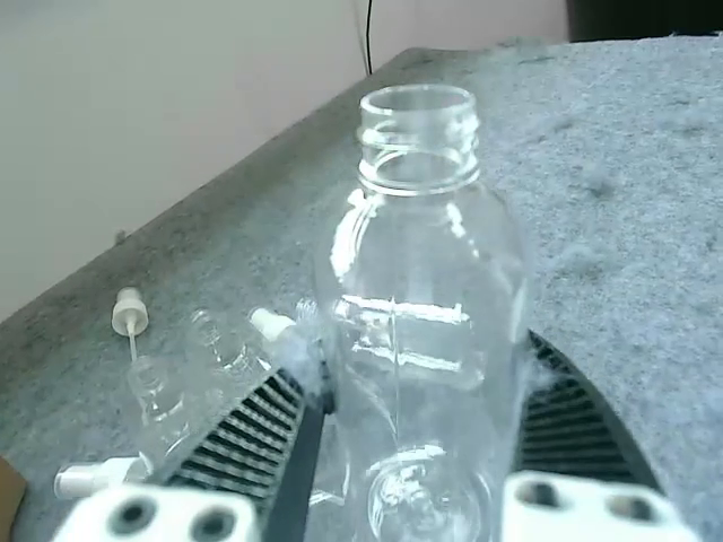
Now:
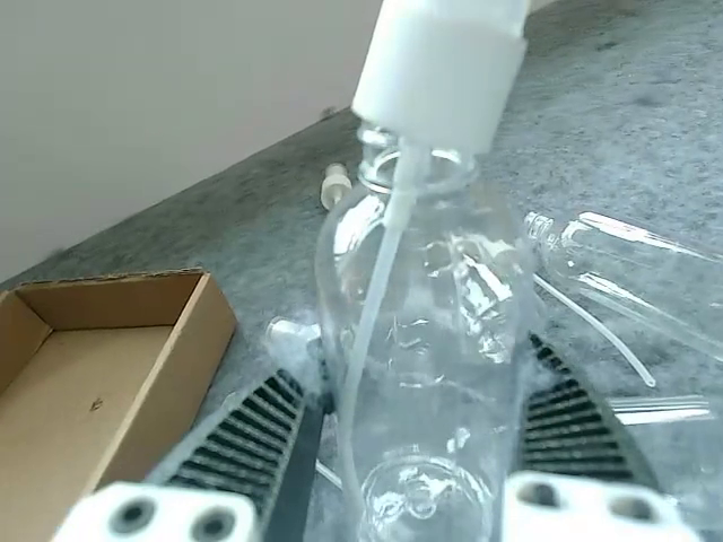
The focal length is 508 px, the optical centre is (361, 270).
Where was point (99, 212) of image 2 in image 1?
out of view
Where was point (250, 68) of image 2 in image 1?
[20, 210]
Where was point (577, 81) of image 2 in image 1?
[341, 175]
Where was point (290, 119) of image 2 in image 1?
[78, 250]
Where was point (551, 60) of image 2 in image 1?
[319, 159]
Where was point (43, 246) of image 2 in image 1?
out of view
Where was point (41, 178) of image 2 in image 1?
out of view
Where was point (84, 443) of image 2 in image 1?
out of view
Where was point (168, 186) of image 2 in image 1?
out of view
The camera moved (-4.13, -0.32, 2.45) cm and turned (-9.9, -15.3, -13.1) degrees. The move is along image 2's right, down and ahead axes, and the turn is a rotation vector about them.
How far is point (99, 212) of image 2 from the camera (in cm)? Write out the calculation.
Same point in image 1: out of view, so can't triangulate
Depth by eye ≈ 42.6 cm
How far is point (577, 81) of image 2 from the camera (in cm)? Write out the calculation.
Same point in image 1: (341, 175)
Lens distortion: small
Corrected for the turn = (341, 175) rotated by (9.9, 15.3, 13.1) degrees = (515, 90)
Parallax in x = 515 - 577 = -62 px
Pixels from centre = 515 - 361 = 154 px
Depth = (focal length * move right - pixels from centre * move ahead) / parallax = (508 * (-4.13) - 154 * 2.45) / (-62) = (-2098.04 - 377.3) / (-62) = -2475.34 / (-62) = 39.9 cm
